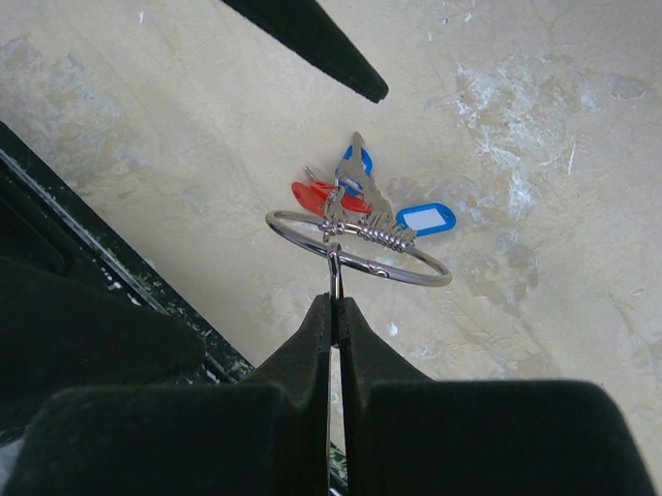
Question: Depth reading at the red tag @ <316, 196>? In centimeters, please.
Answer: 29.0

